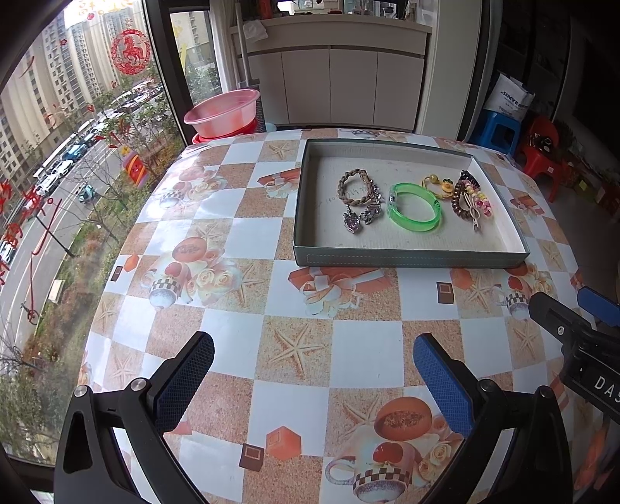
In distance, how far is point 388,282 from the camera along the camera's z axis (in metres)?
0.236

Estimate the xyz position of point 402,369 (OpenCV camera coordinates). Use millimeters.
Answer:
(79, 93, 188)

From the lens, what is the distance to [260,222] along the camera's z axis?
0.289 m

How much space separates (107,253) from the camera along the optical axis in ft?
2.342

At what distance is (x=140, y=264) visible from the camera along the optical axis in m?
0.266

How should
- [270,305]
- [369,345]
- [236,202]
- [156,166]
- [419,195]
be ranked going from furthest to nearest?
[156,166]
[236,202]
[419,195]
[270,305]
[369,345]

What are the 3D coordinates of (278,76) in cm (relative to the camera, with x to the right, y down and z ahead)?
(-21.7, -117.7, 113.8)

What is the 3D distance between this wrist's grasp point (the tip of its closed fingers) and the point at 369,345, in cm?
9.7

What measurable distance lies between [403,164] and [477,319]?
10.12 inches

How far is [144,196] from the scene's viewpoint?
0.869 metres

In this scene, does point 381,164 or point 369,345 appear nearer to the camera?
point 369,345

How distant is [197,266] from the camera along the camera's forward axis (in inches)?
10.18

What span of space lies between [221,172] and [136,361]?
1.008 ft

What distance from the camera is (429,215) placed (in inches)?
10.89

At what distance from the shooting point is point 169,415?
0.200 ft

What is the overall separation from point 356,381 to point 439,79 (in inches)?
60.37

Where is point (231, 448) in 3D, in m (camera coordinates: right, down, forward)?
(-0.071, 0.160, 0.155)

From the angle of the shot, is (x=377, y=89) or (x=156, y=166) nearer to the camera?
(x=156, y=166)

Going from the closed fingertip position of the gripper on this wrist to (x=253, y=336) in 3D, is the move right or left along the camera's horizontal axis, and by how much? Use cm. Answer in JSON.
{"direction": "left", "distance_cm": 5.5}

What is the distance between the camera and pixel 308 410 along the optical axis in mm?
175

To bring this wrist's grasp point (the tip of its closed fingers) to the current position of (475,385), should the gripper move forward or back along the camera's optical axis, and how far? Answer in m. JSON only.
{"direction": "back", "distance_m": 0.069}

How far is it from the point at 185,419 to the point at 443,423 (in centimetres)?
23.7

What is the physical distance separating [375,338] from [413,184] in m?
0.205

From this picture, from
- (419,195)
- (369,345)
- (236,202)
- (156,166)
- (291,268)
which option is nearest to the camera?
(369,345)

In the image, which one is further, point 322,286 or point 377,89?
point 377,89

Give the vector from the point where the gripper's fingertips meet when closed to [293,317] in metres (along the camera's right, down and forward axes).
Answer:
(-0.018, 0.014, 0.092)

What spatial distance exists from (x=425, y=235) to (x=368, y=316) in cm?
12.6
